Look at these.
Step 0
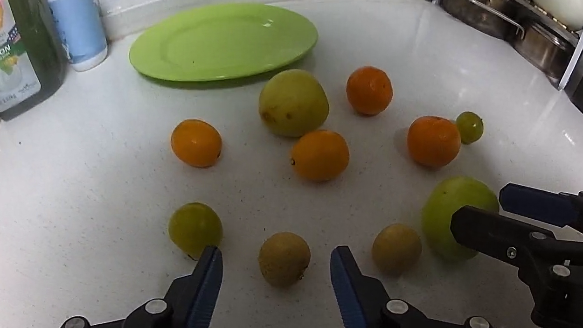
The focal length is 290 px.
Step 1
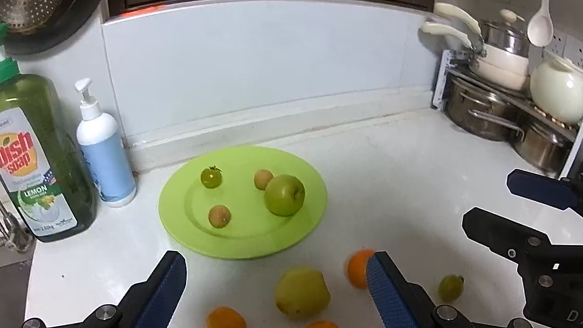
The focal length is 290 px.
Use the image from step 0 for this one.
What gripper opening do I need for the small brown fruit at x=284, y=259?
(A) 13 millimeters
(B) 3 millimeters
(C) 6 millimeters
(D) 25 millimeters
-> (D) 25 millimeters
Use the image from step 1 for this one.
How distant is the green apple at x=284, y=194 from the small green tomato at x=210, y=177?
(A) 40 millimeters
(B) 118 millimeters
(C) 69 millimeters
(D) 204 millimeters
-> (B) 118 millimeters
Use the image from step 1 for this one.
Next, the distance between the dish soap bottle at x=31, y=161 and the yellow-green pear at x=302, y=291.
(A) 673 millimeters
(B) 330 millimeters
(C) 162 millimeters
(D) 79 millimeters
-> (B) 330 millimeters
